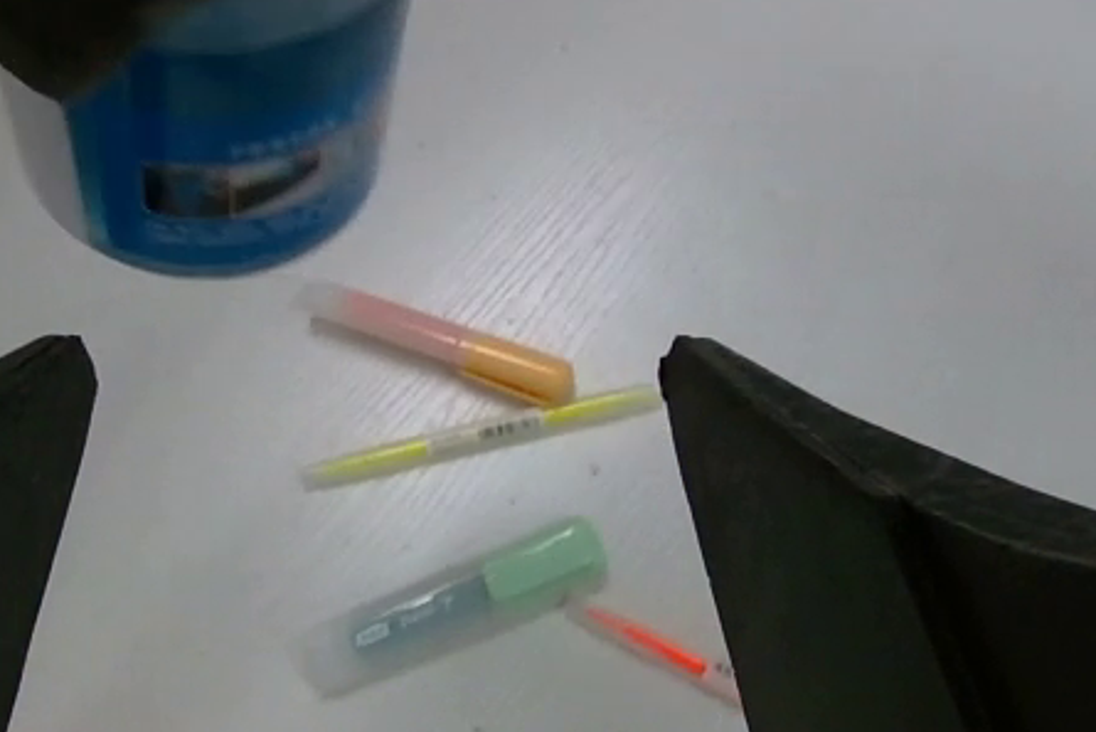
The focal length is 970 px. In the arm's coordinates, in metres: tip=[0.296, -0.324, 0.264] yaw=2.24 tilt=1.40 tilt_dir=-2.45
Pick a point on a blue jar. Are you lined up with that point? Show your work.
Blue jar: at (222, 154)
Where the gripper would land if lowered vertically: (493, 603)
Gap right in the picture ≈ -0.016 m
Gap up in the picture ≈ 0.017 m
Picture right, in the arm's axes = (cos(yaw), sin(yaw)) = (cos(2.24), sin(2.24)) = (-0.620, 0.784)
Picture up, in the arm's axes = (-sin(yaw), cos(yaw)) = (-0.784, -0.620)
Move = gap right × picture right + gap up × picture up = -0.016 × (-0.620, 0.784) + 0.017 × (-0.784, -0.620) = (-0.003, -0.023) m
New position = tip + move = (0.296, -0.324) + (-0.003, -0.023) = (0.293, -0.347) m
Length of the move = √((-0.003)² + (-0.023)²) = 0.023 m
Lined up (within 0.02 m)? 0.023 ≥ 0.02, so no
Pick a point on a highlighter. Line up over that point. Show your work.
Highlighter: at (513, 368)
Where the gripper would land if lowered vertically: (493, 603)
Gap right in the picture ≈ 0.013 m
Gap up in the picture ≈ 0.087 m
Picture right, in the arm's axes = (cos(yaw), sin(yaw)) = (cos(2.24), sin(2.24)) = (-0.620, 0.784)
Picture up, in the arm's axes = (-sin(yaw), cos(yaw)) = (-0.784, -0.620)
Move = gap right × picture right + gap up × picture up = 0.013 × (-0.620, 0.784) + 0.087 × (-0.784, -0.620) = (-0.076, -0.044) m
New position = tip + move = (0.296, -0.324) + (-0.076, -0.044) = (0.220, -0.368) m
Length of the move = √((-0.076)² + (-0.044)²) = 0.088 m
Lined up before the move (within 0.02 m)? 0.088 ≥ 0.02, so no
